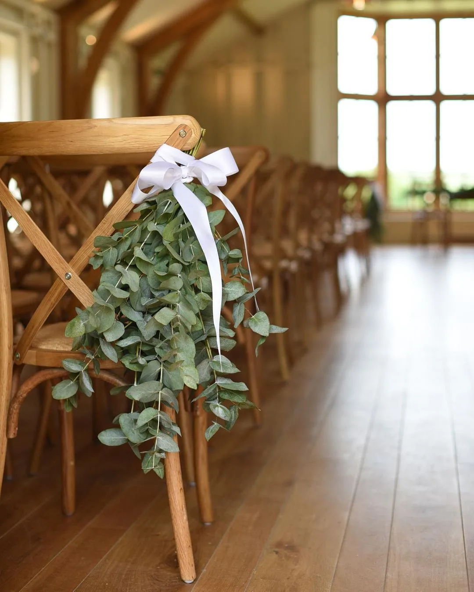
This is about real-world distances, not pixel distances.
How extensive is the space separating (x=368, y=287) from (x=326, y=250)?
1.36 metres

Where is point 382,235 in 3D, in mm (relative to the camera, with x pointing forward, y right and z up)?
(10586, 2047, 855)

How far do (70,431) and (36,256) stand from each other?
93 centimetres

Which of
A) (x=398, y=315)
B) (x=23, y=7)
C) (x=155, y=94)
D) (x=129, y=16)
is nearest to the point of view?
(x=398, y=315)

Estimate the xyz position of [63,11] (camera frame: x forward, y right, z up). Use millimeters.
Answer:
(7832, -1812, 2969)

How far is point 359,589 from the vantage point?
1459 mm

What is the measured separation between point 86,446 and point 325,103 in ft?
35.1

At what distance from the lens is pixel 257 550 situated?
163 centimetres

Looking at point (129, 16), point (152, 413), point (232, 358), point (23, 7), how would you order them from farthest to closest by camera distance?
point (129, 16) > point (23, 7) > point (232, 358) > point (152, 413)

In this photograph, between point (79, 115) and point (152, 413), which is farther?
point (79, 115)

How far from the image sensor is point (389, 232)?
42.4ft

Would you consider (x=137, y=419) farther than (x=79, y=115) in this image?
No

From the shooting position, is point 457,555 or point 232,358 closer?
point 457,555

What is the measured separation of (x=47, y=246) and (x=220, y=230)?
54.1 inches

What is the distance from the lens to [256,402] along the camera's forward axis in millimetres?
2627

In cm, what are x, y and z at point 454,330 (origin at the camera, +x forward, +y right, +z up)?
(441, 128, -20)

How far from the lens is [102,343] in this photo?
142cm

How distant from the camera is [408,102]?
12805 mm

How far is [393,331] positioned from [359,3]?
7927 millimetres

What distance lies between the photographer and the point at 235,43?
40.4 ft

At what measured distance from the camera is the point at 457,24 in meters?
12.7

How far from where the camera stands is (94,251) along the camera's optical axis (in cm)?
147

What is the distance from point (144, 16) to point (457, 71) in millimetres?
6057
